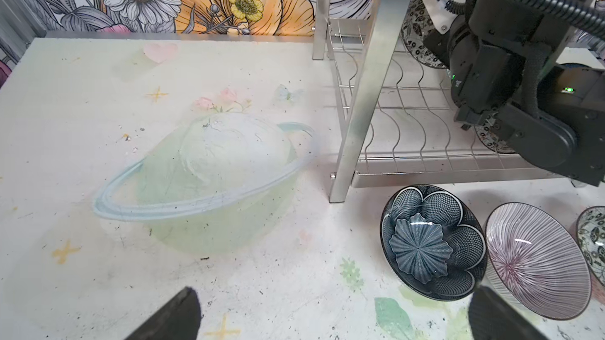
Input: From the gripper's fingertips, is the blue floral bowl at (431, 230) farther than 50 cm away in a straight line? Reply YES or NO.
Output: NO
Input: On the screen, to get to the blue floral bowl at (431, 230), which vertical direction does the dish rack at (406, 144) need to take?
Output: down
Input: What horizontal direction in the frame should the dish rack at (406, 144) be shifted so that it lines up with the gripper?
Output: left
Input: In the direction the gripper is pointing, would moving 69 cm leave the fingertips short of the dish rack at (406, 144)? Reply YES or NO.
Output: NO
